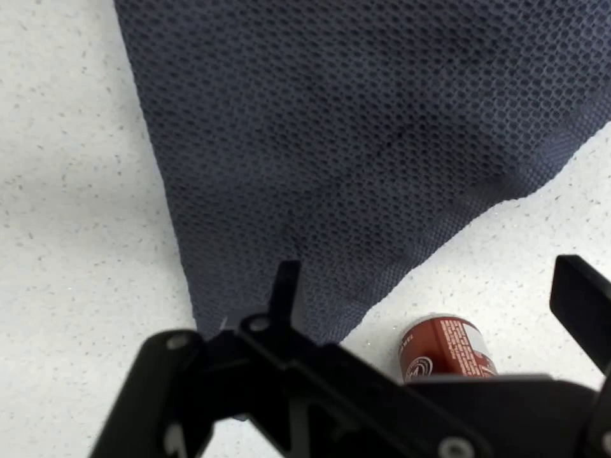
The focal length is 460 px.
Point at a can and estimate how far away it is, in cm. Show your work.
Location: (442, 348)
Edge pixels: (399, 349), (485, 344)
Size in pixels = √((485 - 399)² + (349 - 344)²) = 86 px
True size ≈ 5.3 cm
Depth = focal length · true size / size in pixels = 460 · 5.3 / 86 = 28.3 cm
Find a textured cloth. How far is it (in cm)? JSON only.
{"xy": [357, 118], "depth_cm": 23.2}
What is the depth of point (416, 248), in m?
0.268
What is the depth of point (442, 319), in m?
0.296
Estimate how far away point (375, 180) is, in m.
0.248
